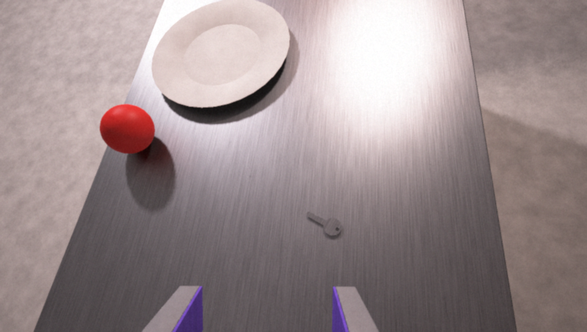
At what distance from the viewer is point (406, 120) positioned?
41.5 centimetres

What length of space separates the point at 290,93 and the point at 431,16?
244 millimetres

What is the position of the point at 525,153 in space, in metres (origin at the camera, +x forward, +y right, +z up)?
(1.060, 0.762, 0.042)

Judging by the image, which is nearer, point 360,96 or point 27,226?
point 360,96

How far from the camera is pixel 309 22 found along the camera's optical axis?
1.703ft

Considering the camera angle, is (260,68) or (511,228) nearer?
(260,68)

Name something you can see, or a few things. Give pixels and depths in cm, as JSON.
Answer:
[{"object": "key", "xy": [327, 224], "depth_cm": 36.9}, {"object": "plate", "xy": [220, 52], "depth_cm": 51.5}, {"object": "ball", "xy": [127, 128], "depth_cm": 40.8}]

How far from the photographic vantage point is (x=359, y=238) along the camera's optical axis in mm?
360

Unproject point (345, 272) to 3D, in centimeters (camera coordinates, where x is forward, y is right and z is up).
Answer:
(34.7, 5.6, -11.4)

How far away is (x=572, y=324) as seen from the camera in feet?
2.773

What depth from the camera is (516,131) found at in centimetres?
109.8

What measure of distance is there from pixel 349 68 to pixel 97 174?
389mm

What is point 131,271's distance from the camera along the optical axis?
1.264 ft

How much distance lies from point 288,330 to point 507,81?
4.138ft

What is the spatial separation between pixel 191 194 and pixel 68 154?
125.7cm

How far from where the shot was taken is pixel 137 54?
1.572 metres

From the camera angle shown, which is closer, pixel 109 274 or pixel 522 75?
pixel 109 274

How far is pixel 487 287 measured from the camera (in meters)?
0.320
